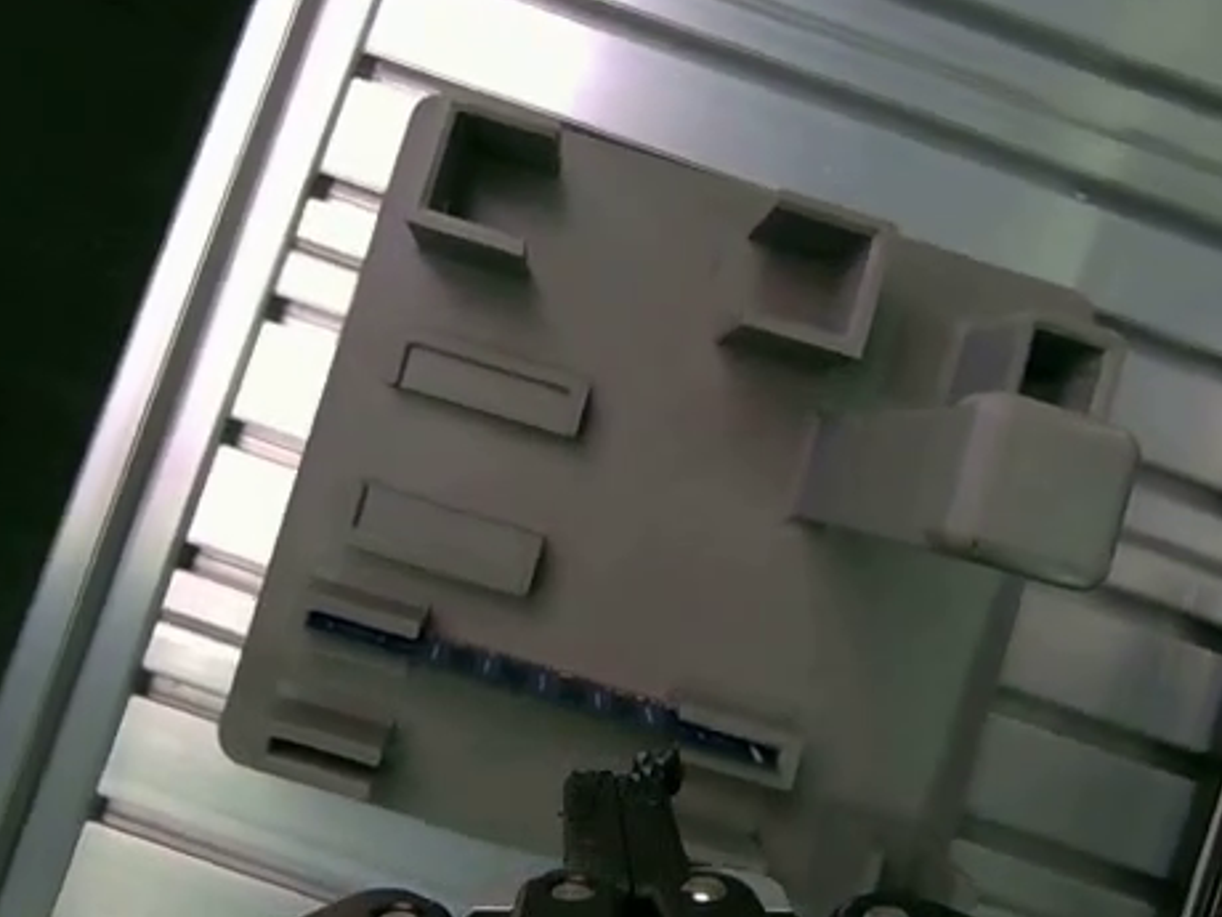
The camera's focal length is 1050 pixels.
Planning a pinch grasp: is the grey holder tray narrower than the 50 cm finger gap? Format: JSON
=> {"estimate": true}
